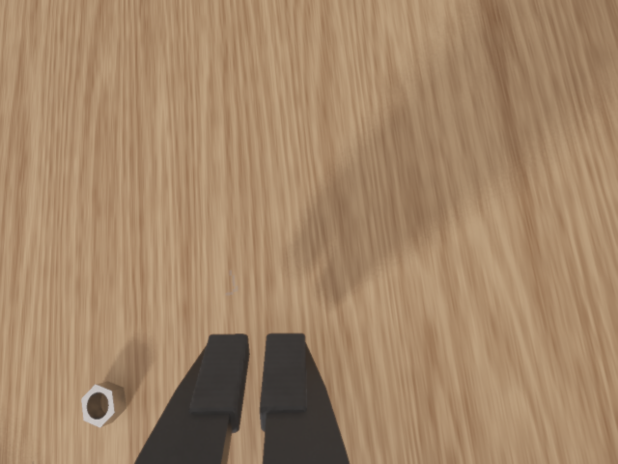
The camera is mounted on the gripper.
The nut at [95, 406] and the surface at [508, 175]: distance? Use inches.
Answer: About 5.0 in apart.
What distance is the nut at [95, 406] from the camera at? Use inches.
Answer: The camera is 4.2 in from the nut at [95, 406].
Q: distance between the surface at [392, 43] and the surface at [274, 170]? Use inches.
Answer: It comes to 1.9 in.
